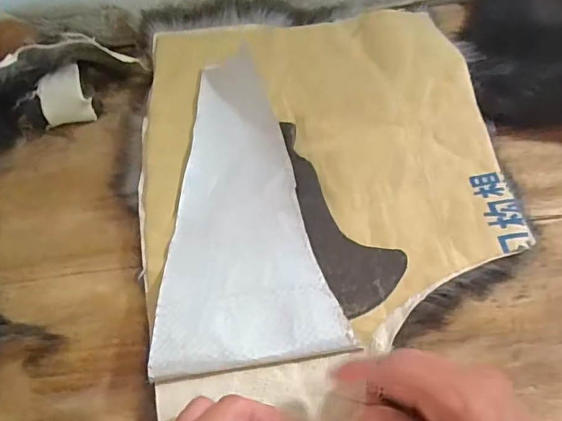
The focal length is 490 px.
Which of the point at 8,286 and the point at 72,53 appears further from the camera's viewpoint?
the point at 72,53

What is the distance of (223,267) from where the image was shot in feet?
1.10

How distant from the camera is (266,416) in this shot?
0.27 metres

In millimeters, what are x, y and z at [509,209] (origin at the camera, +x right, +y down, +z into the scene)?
(162, 0, 343)

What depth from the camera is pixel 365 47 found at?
0.44 m

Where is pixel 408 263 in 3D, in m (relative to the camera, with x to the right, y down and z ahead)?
(0.088, 0.036, 0.334)

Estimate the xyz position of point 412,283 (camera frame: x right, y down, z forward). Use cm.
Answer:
(8.8, 4.9, 32.5)

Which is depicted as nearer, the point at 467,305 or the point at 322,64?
the point at 467,305

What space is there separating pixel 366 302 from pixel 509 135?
199mm

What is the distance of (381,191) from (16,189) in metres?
0.30

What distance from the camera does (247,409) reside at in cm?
25.7

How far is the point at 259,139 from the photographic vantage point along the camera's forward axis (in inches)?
15.56

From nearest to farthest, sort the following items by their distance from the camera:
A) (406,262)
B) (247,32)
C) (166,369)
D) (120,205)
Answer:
(166,369)
(406,262)
(120,205)
(247,32)

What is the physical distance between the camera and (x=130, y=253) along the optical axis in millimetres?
367

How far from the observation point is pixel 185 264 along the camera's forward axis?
34.0 cm

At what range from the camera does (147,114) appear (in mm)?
432

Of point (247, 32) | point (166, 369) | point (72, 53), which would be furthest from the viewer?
point (247, 32)

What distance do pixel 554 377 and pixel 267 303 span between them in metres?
0.18

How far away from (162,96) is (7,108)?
129 millimetres

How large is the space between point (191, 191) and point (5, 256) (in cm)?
15.1

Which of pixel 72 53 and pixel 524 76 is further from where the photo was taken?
pixel 72 53

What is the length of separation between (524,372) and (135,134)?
34.2 centimetres

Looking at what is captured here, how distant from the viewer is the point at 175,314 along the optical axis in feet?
1.03
